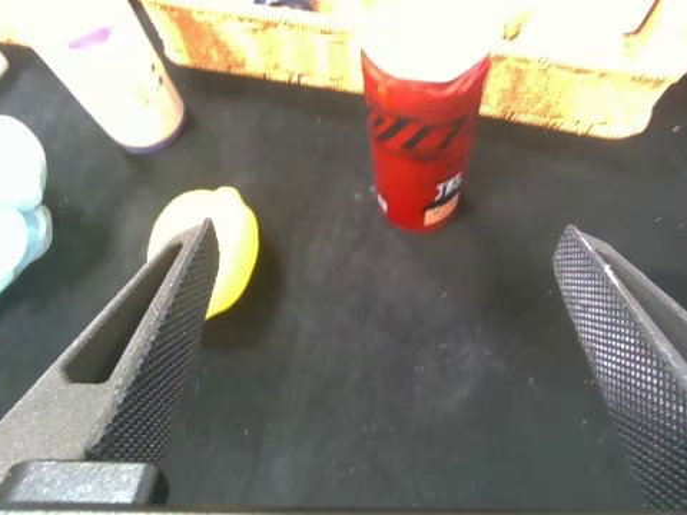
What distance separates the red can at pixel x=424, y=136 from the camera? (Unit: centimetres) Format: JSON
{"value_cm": 22.6}
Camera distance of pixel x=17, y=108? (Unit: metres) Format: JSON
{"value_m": 0.403}
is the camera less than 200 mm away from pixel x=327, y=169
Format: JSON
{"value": false}
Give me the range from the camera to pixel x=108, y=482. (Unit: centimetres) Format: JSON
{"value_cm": 6.6}
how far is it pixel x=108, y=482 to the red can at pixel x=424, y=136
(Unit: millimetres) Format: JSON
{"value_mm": 198}
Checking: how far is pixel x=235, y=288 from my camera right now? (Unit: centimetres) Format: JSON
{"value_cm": 29.1}
